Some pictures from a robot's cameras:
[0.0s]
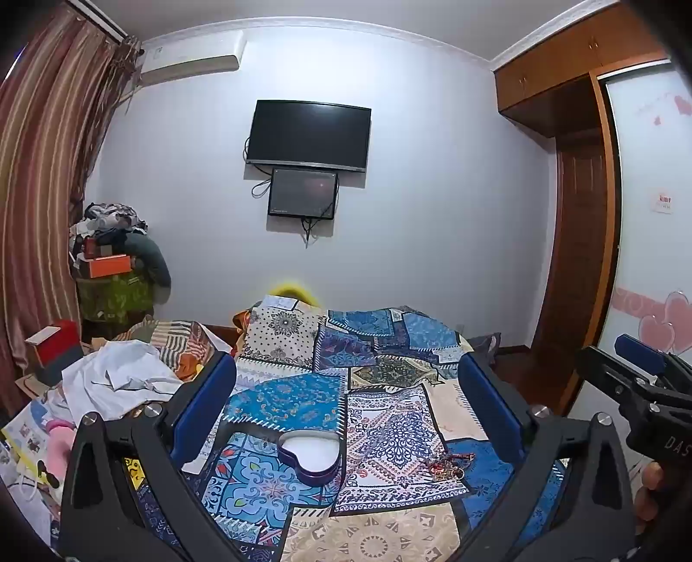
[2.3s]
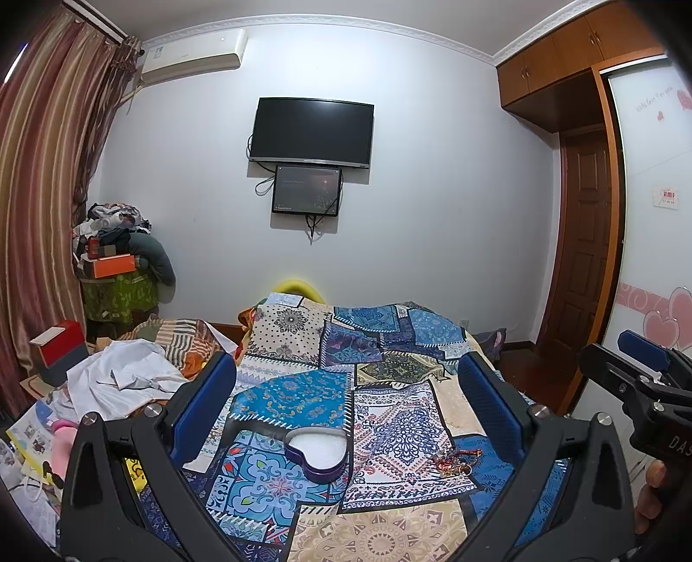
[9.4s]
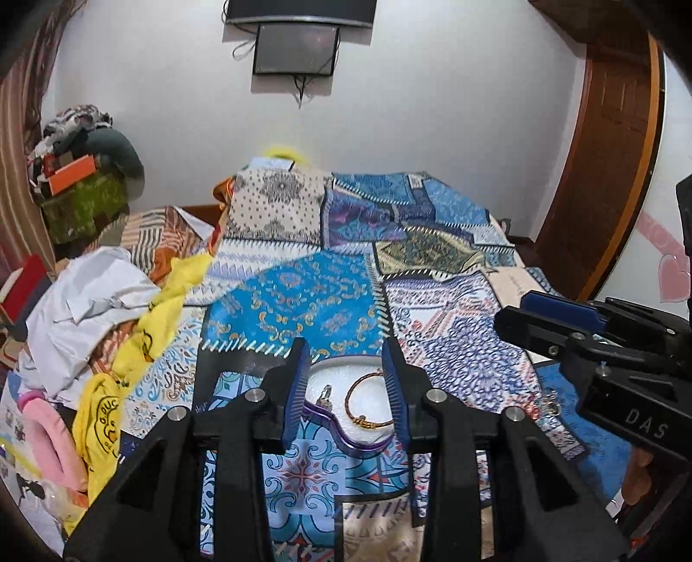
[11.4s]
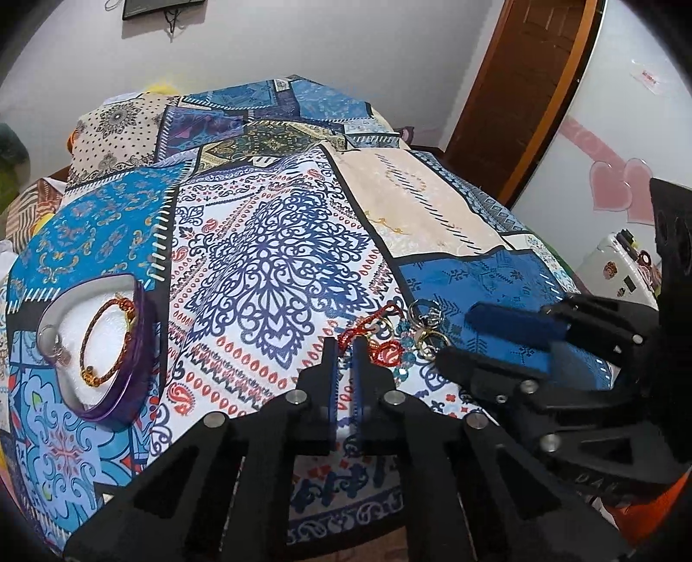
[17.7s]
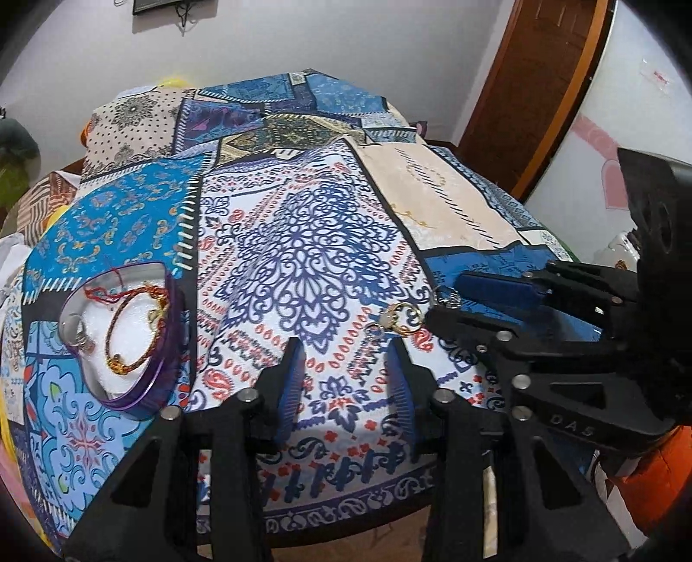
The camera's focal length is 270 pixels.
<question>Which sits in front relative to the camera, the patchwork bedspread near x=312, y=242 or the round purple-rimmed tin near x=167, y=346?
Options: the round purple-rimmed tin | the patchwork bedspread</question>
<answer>the round purple-rimmed tin</answer>
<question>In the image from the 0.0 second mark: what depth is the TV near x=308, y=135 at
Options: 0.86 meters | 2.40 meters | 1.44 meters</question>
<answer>1.44 meters</answer>
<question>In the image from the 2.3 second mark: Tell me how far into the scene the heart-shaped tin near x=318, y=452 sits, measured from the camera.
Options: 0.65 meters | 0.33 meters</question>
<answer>0.33 meters</answer>
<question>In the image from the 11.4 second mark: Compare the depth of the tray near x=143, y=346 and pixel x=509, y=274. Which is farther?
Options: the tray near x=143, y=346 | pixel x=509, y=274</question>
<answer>pixel x=509, y=274</answer>
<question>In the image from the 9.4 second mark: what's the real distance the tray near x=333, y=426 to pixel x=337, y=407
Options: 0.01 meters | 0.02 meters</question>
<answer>0.02 meters</answer>
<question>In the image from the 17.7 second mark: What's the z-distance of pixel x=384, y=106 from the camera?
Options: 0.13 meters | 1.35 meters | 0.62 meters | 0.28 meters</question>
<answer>0.62 meters</answer>
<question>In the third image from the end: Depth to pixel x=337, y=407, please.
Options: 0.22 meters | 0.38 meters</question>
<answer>0.22 meters</answer>
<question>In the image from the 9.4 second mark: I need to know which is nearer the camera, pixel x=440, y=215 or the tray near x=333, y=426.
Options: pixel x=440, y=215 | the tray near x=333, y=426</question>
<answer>the tray near x=333, y=426</answer>
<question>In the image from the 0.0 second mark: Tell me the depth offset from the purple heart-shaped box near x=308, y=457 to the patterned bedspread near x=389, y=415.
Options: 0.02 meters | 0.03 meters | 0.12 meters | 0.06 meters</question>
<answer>0.12 meters</answer>
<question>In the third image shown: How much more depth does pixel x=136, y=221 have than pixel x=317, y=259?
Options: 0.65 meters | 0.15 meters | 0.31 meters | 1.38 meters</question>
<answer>0.31 meters</answer>
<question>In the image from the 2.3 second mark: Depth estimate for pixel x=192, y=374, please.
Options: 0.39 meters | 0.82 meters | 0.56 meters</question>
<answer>0.82 meters</answer>
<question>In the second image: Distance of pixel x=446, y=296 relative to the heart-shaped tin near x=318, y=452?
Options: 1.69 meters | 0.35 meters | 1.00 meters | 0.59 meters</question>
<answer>1.69 meters</answer>
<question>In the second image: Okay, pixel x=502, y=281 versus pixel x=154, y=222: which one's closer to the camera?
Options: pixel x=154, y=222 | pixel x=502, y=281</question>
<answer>pixel x=154, y=222</answer>
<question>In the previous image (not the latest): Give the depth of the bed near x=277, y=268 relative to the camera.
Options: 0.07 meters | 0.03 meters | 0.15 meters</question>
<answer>0.15 meters</answer>
